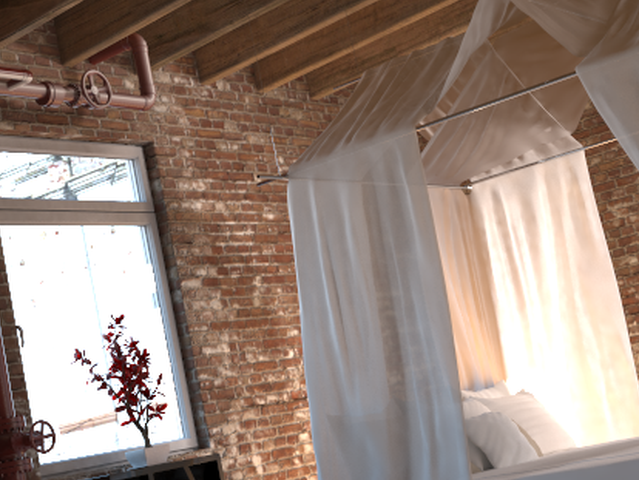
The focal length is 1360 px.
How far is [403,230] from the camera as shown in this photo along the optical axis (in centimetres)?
624

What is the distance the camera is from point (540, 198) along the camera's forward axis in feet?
25.7

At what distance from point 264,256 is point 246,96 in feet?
3.52

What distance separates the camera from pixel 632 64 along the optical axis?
221 inches

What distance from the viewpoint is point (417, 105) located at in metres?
6.49

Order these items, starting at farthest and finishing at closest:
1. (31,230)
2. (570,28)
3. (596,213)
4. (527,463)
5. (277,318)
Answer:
(277,318) → (596,213) → (31,230) → (527,463) → (570,28)

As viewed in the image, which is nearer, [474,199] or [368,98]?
[368,98]

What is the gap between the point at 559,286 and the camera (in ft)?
25.3

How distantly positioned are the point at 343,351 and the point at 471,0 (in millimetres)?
3185

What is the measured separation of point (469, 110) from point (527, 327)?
2252 mm

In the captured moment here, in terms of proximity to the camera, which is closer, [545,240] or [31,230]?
[31,230]

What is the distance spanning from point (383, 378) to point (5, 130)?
7.90ft

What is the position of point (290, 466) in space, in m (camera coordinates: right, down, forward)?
(-0.17, 1.37, 8.21)

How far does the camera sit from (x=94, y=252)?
7.45 metres

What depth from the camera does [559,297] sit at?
25.3ft

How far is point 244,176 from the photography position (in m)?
8.56

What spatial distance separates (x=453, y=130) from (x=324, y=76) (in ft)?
6.90

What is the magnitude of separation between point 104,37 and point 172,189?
1.08 m

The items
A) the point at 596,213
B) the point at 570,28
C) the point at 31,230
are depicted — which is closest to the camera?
the point at 570,28

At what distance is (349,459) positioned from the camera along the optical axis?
6.36 m

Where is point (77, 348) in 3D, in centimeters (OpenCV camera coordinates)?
(-128, 57, 717)

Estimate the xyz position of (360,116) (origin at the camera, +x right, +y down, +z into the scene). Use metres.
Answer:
(0.20, -0.61, 6.71)

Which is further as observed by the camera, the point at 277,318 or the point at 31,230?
the point at 277,318
